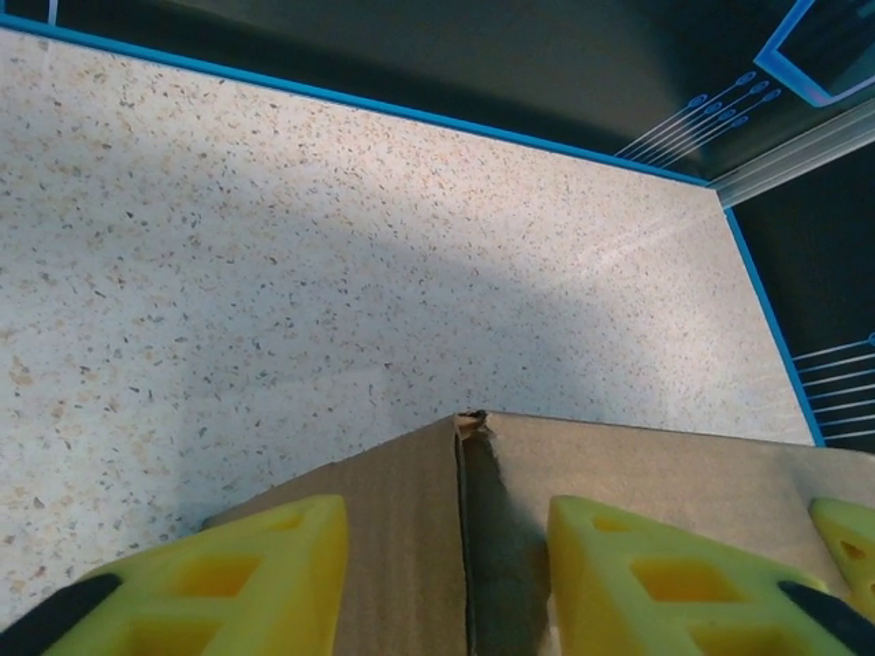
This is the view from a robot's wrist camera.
In the wrist camera image, the vertical offset of the cardboard @ (447, 577) from the gripper's pointing line is 0.2 in down.
The cardboard @ (447, 577) is at a depth of 3.5 in.
